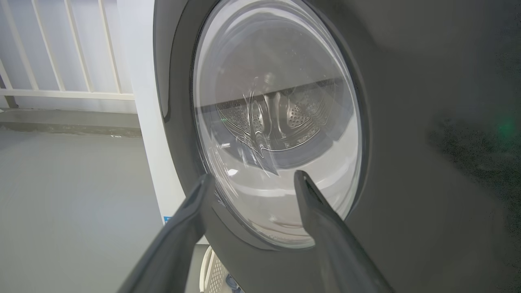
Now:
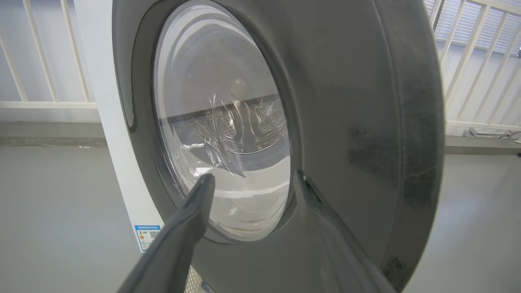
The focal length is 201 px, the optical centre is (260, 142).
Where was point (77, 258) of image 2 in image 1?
[109, 243]
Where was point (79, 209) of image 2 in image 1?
[110, 196]
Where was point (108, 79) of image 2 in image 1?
[145, 70]
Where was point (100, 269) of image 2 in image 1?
[129, 255]
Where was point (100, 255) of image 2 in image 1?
[129, 241]
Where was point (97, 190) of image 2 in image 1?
[127, 178]
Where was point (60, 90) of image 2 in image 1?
[94, 81]
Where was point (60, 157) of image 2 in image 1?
[93, 145]
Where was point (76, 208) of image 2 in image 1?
[108, 194]
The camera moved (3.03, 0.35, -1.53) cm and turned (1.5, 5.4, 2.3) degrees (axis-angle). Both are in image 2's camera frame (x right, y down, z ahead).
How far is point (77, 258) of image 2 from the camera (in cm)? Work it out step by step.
In image 1: (109, 243)
Lens distortion: too large to triangulate
Depth by eye ≈ 54.4 cm
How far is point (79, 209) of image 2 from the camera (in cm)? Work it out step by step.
In image 1: (110, 196)
Lens distortion: too large to triangulate
Depth by eye ≈ 71.0 cm
